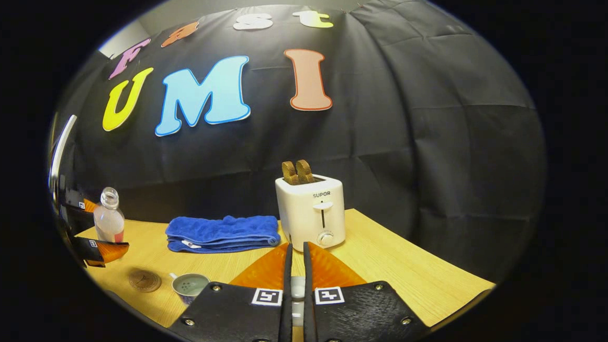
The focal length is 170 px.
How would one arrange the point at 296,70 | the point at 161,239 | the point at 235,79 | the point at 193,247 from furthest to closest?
the point at 296,70 → the point at 235,79 → the point at 161,239 → the point at 193,247

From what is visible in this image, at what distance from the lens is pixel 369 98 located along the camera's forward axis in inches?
21.31

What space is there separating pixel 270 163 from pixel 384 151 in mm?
383

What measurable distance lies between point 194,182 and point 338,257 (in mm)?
456

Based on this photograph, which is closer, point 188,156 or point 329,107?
point 188,156

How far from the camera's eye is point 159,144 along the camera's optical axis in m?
0.387

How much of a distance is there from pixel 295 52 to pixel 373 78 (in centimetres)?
32.7

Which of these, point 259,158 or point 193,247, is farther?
point 259,158

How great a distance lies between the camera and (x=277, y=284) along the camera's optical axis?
0.072 metres

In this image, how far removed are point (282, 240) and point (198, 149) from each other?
14.93 inches

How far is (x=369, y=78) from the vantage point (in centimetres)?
53.7

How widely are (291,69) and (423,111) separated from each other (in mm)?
479

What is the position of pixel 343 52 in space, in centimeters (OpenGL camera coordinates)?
(18.3, 59.3, -54.7)

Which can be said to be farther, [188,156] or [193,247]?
[188,156]

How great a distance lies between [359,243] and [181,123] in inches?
24.21

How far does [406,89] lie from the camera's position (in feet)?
1.470

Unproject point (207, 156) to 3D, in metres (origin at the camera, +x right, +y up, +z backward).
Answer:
(-0.287, 0.051, -0.438)

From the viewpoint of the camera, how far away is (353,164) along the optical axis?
566 millimetres

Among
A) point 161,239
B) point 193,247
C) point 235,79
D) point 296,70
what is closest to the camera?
point 193,247

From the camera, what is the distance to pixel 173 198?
16.57 inches

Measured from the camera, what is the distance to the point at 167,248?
10.76 inches

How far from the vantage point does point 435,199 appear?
39.9cm

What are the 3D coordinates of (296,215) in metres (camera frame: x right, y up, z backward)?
(-0.013, -0.091, -0.291)
